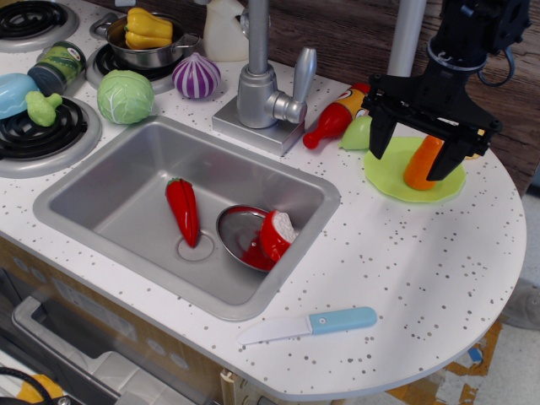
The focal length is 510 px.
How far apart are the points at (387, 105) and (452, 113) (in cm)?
4.8
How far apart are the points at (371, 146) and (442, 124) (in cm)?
5.9
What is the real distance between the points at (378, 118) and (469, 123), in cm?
6.7
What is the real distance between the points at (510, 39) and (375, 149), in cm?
13.1
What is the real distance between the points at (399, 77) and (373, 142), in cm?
5.5
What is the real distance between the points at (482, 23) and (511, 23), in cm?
1.9
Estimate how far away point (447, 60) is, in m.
0.336
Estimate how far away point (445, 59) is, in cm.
33.6
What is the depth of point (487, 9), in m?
0.315
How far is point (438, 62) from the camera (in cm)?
33.8
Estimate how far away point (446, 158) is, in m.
0.394
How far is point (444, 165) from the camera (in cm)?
40.1
